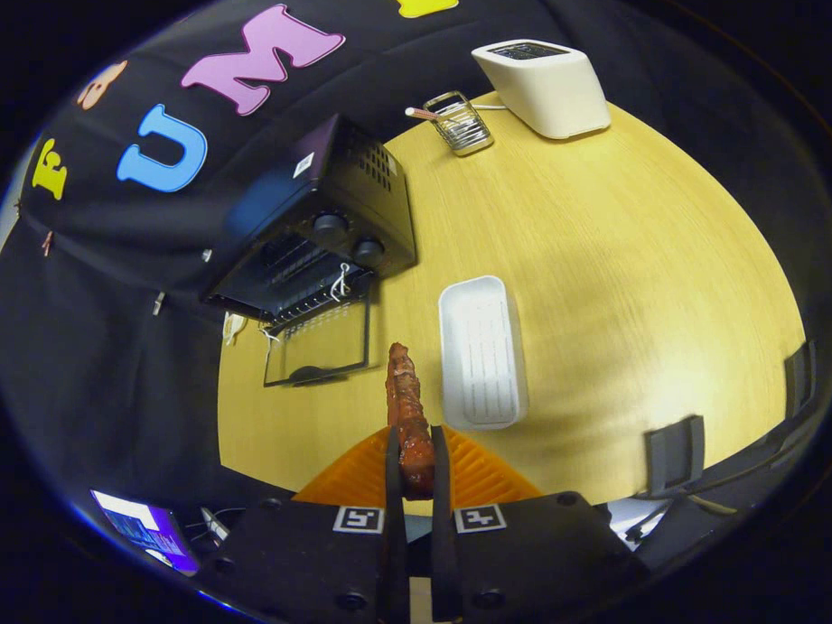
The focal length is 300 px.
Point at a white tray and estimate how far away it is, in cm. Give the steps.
Location: (481, 353)
Edge pixels: (441, 356), (523, 350)
Span in the image = √((523 - 441)² + (356 - 350)²) = 82 px
Actual span ≈ 7.9 cm
Depth = focal length × actual span / span in the image = 300 × 7.9 / 82 = 28.9 cm
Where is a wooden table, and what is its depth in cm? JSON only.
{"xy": [621, 272], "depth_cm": 25.2}
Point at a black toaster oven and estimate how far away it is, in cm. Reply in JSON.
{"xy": [319, 222], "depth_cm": 28.5}
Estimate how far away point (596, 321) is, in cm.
25.4
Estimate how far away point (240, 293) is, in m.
0.467
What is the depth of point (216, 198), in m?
0.705
